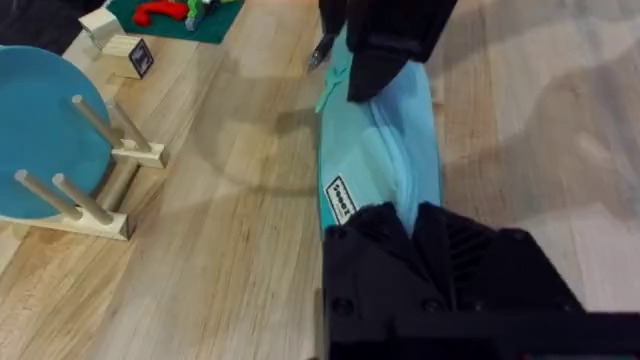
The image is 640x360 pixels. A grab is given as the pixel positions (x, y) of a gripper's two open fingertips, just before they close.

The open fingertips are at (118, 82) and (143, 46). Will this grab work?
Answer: Yes

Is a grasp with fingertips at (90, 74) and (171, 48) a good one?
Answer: Yes

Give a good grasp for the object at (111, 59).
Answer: [[97, 87], [163, 41]]

